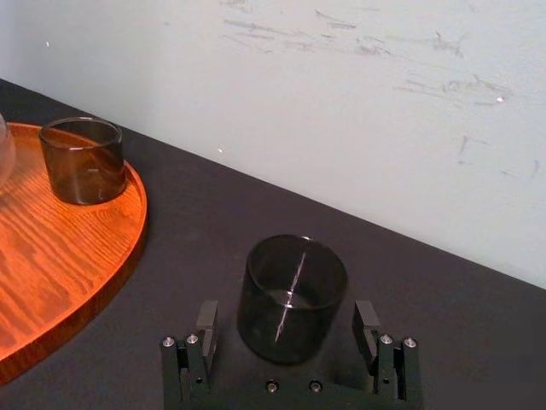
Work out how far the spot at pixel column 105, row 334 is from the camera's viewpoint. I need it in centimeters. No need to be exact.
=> The depth is 22 cm.
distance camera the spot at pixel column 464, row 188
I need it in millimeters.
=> Maybe 327 mm.
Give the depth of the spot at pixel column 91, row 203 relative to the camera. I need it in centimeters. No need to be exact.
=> Its depth is about 31 cm.
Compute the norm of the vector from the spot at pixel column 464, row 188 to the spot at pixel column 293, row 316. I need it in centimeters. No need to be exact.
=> Best guess: 24 cm.
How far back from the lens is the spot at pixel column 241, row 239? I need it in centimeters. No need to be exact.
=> 31 cm or so.
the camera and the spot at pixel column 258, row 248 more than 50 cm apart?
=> Nope.
